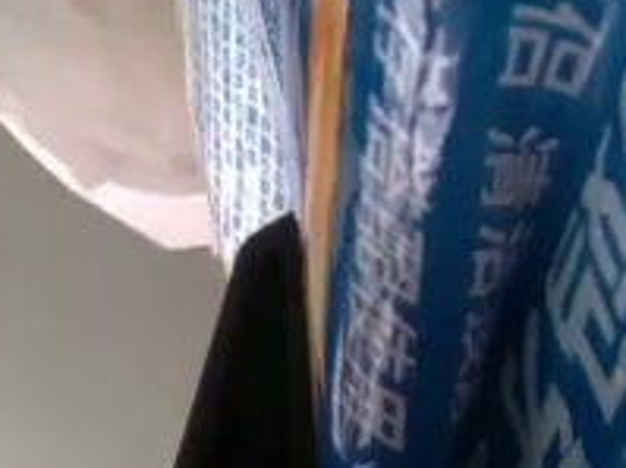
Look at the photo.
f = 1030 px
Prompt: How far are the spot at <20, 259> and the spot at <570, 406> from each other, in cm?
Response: Approx. 160.7 centimetres.

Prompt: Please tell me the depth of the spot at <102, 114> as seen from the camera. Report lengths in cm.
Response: Approx. 41.1 centimetres.

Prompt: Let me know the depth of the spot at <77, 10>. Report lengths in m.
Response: Approx. 0.453 metres.

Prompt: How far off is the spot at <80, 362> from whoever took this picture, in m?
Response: Approx. 1.501 metres.

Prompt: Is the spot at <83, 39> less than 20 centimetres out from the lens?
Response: No.

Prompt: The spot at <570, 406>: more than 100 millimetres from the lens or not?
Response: No.

